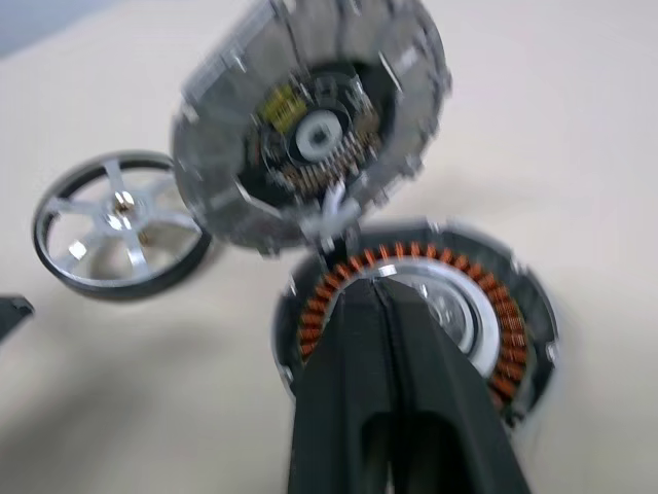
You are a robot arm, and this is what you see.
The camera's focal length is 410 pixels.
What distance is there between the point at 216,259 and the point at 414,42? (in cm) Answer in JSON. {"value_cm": 13.9}
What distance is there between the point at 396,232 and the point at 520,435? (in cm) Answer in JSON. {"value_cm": 8.3}
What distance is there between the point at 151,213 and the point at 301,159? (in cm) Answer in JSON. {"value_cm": 10.3}
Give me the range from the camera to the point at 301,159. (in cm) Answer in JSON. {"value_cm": 13.2}
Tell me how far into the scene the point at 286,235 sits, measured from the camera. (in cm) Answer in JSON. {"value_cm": 14.8}
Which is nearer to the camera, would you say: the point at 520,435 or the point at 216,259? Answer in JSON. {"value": "point at 520,435"}
